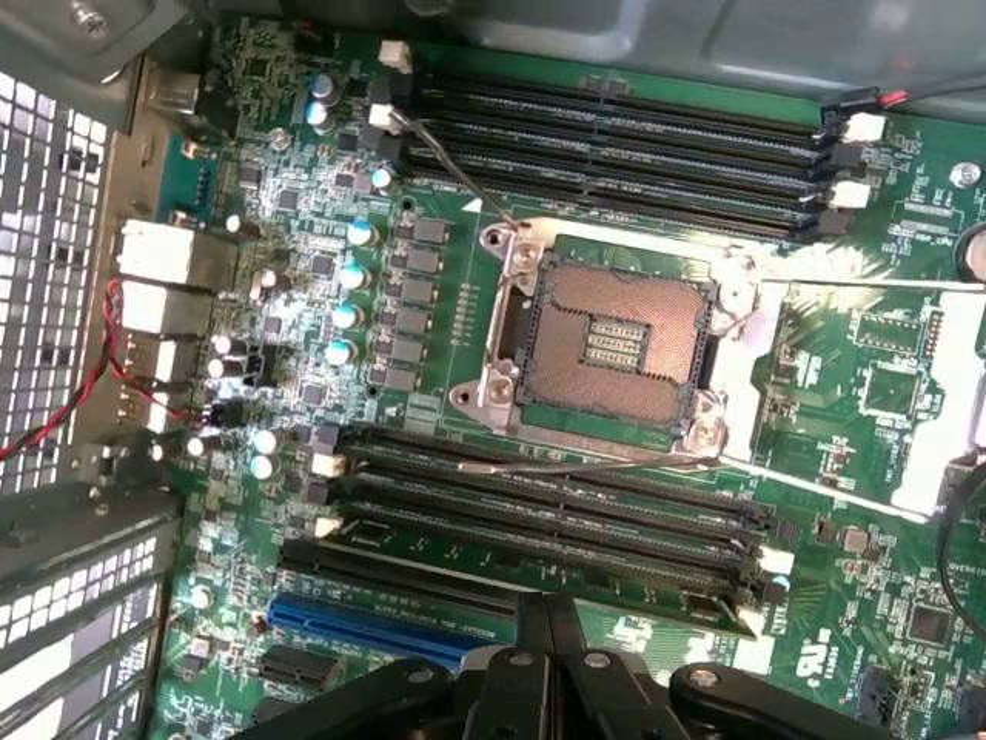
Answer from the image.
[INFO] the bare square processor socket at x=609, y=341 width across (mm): 58
